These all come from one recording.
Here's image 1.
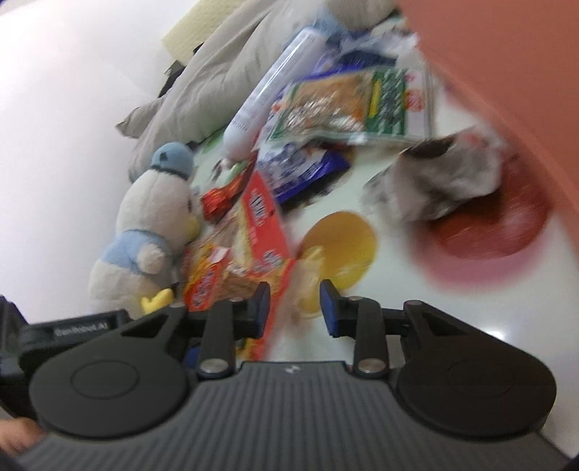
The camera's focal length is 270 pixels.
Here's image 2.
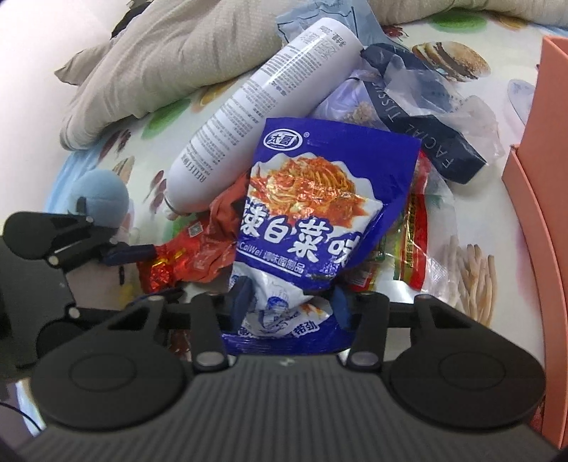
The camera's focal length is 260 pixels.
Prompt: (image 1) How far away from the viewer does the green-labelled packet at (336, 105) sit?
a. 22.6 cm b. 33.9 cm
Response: a

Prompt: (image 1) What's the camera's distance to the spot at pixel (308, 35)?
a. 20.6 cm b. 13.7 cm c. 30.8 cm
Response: c

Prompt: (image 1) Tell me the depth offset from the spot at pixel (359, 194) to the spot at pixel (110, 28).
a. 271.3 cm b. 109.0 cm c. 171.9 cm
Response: b

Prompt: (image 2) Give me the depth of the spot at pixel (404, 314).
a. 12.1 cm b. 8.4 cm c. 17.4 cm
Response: b

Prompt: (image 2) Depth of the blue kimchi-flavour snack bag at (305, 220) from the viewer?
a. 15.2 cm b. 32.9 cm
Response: a

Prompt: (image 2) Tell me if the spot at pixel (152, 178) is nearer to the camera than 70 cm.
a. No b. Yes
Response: b

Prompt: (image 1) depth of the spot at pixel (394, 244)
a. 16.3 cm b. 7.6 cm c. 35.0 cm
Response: a

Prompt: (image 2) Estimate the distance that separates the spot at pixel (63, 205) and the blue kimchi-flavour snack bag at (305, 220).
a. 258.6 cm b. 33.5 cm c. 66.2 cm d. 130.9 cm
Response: c

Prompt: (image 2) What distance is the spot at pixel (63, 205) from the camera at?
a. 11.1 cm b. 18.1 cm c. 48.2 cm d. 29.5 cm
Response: c

